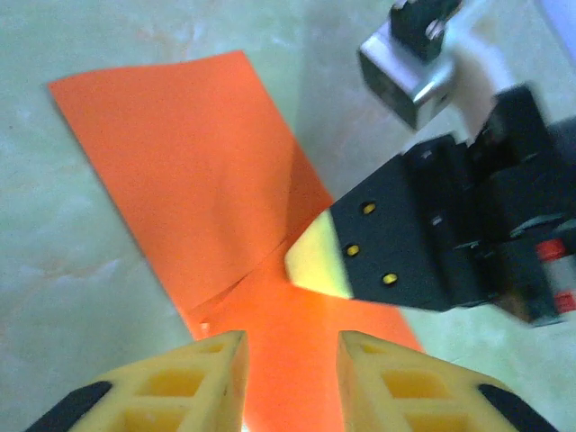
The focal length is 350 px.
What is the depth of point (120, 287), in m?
0.132
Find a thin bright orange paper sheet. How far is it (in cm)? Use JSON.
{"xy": [209, 177], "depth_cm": 16.3}
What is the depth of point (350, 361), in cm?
7.6
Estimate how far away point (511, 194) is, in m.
0.097
